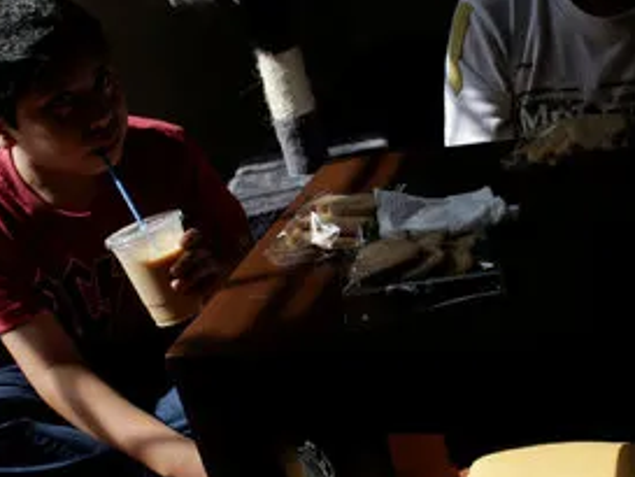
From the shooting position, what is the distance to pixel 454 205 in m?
1.07

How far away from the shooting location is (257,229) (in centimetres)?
233

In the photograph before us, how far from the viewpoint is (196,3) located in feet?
7.86

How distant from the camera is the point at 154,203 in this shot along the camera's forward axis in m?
1.77

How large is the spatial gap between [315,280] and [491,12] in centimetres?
86

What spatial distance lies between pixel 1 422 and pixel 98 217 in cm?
45

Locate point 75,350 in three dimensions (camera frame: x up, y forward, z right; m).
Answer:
(-0.20, 1.66, -0.43)

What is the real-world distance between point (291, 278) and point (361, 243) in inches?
3.6

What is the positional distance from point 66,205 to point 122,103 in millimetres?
235

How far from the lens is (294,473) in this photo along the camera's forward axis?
107cm

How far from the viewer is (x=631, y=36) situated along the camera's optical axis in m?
1.60

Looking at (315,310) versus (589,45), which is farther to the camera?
(589,45)

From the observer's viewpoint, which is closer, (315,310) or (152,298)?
(315,310)

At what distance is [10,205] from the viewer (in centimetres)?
169

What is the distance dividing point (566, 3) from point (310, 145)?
3.01 feet

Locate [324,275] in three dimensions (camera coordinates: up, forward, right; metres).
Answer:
(-0.04, 1.05, 0.01)

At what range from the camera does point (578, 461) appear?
1.43 meters

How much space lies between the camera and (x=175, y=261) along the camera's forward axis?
1451mm

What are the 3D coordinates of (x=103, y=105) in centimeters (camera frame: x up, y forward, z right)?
(22, 156, -36)

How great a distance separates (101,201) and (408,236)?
2.92 feet
